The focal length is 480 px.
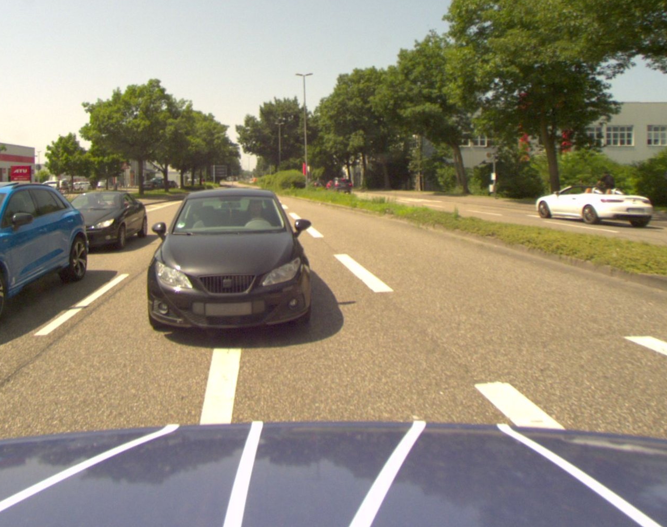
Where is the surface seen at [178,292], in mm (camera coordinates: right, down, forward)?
(-1497, 278, 4453)

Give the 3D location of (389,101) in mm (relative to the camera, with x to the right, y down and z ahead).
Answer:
(4454, -13628, 39920)

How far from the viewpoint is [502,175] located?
43.4m

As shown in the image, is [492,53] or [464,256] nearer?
[464,256]

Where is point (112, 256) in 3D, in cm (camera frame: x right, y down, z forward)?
(-518, -14, 1056)

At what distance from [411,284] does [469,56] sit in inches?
889

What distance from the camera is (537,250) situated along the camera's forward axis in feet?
30.7

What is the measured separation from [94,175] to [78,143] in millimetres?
12534

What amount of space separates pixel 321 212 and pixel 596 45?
12675 mm

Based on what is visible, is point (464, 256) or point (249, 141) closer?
point (464, 256)

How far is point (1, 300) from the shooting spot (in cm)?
498

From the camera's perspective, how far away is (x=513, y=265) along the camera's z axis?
9.32 metres

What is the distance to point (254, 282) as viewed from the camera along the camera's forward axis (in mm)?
4548

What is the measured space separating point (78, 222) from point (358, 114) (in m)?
54.3

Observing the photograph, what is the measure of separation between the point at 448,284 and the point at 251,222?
3240 mm

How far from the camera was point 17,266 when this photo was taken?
17.4ft

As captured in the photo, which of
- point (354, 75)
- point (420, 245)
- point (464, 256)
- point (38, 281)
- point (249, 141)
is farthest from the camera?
point (249, 141)

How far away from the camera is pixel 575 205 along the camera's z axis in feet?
59.2

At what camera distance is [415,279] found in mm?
8090

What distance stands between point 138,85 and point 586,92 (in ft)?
108

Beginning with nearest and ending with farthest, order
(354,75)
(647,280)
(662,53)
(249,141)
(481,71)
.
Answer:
1. (647,280)
2. (662,53)
3. (481,71)
4. (354,75)
5. (249,141)

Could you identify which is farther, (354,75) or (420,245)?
(354,75)

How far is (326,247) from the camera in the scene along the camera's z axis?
1154 centimetres
